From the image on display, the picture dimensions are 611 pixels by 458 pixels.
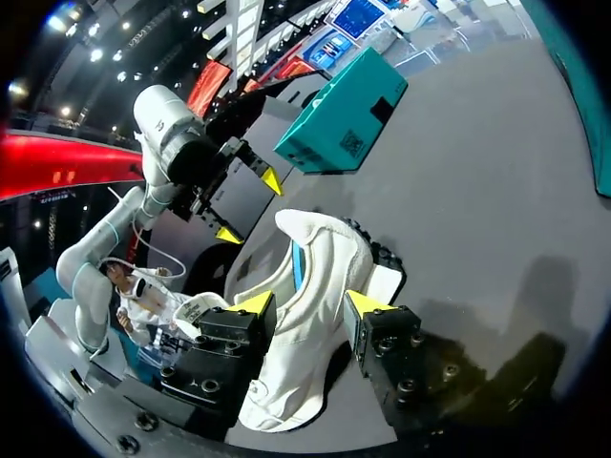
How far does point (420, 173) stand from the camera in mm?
231

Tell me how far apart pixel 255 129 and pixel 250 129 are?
0.208ft

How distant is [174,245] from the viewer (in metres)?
2.331

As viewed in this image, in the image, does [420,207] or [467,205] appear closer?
[467,205]

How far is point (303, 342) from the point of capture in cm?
14.5

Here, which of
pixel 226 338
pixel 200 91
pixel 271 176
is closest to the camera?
pixel 226 338

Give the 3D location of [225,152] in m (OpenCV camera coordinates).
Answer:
(-0.119, -0.096, 0.260)

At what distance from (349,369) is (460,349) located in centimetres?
11.3

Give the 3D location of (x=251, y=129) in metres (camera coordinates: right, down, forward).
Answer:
(-0.756, -1.174, 2.376)

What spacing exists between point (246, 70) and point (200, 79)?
1.619 metres

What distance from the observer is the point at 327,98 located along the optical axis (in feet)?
1.101

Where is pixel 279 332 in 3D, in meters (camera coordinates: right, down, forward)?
(-0.024, 0.089, 0.141)

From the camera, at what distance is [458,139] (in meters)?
0.191

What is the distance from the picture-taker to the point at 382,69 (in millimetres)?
358

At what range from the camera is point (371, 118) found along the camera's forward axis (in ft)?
1.223

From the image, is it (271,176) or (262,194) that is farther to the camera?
(262,194)

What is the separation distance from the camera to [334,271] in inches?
6.29

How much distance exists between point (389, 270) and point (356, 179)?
231 mm

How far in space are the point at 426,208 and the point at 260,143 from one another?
8.460 feet

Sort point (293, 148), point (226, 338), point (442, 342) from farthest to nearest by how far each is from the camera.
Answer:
point (293, 148), point (442, 342), point (226, 338)

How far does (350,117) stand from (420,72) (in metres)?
0.274

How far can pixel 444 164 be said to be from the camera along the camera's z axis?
0.654ft
